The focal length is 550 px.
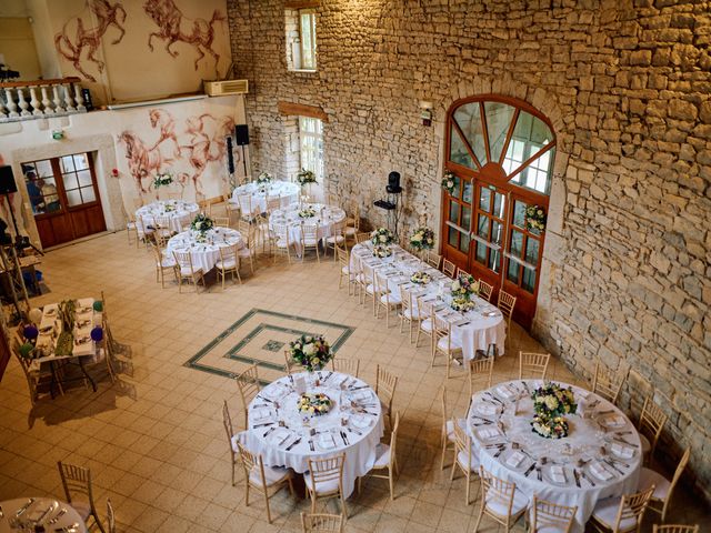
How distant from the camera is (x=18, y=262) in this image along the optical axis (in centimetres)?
1018

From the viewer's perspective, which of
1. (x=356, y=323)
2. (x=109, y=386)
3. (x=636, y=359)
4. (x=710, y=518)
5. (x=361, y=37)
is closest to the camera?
(x=710, y=518)

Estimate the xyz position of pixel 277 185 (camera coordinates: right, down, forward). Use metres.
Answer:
(-2.11, -2.17, 14.82)

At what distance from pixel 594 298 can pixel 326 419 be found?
4145 millimetres

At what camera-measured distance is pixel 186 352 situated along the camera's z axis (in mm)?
9062

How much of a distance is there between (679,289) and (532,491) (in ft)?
9.15

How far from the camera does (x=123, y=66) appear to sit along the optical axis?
13750 mm

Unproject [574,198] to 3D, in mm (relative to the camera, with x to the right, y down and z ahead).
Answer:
(3100, -965, 7773)

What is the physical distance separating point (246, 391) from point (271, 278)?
403 cm

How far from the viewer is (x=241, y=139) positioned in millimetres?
15602

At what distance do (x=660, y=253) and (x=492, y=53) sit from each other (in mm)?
4229

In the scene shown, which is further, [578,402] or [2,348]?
[2,348]

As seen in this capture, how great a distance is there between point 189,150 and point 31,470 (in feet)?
33.5

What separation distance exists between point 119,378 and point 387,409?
14.0 ft

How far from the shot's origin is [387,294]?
961cm

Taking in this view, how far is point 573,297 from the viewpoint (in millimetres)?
8133

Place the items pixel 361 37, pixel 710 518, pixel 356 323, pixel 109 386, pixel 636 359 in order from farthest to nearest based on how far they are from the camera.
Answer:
pixel 361 37 → pixel 356 323 → pixel 109 386 → pixel 636 359 → pixel 710 518

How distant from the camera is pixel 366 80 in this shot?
12.0 m

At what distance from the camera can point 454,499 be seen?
6.12 meters

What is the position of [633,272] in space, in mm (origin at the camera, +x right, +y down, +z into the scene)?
(3456, 76, 6832)

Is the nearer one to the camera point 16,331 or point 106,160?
point 16,331

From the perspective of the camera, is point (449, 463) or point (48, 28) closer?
point (449, 463)

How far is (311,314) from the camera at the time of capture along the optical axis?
10133mm
